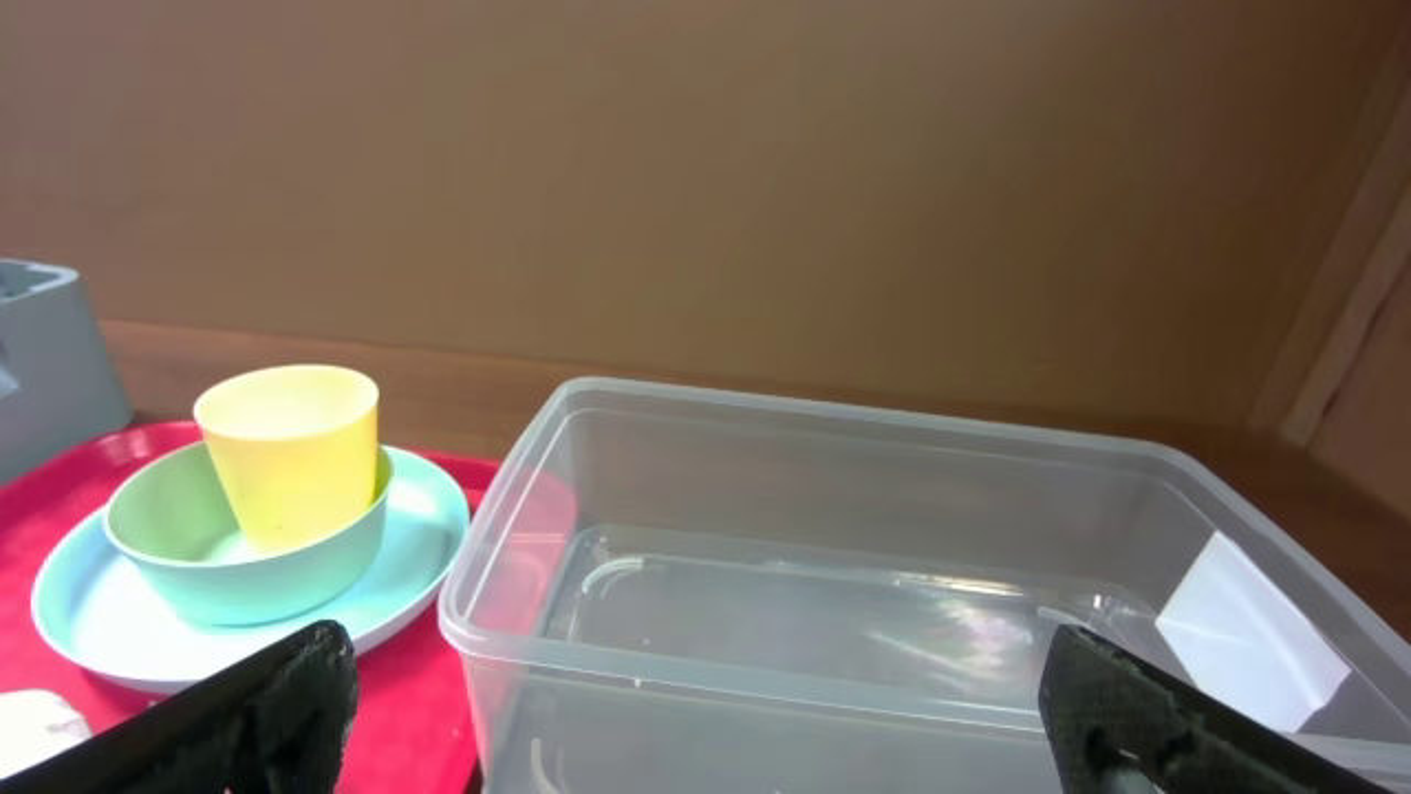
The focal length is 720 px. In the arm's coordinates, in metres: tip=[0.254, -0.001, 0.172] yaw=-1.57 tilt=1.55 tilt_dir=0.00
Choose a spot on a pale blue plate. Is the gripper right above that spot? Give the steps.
Pale blue plate: pixel (115, 629)
Where the gripper would land: below the picture
Offset right in the picture ~ -0.242 m
Offset up in the picture ~ 0.165 m
Picture right, in the arm's axes = (cos(yaw), sin(yaw)) = (cos(-1.57), sin(-1.57)) = (0.001, -1.000)
Picture up, in the arm's axes = (-sin(yaw), cos(yaw)) = (1.000, 0.001)
Move = offset right * picture right + offset up * picture up = -0.242 * (0.001, -1.000) + 0.165 * (1.000, 0.001) = (0.165, 0.242) m
Target = tip + move = (0.254, -0.001) + (0.165, 0.242) = (0.419, 0.241) m
Length of the move = sqrt(0.165**2 + 0.242**2) = 0.293 m
Lined up (within 0.02 m)? 0.293 >= 0.02, so no
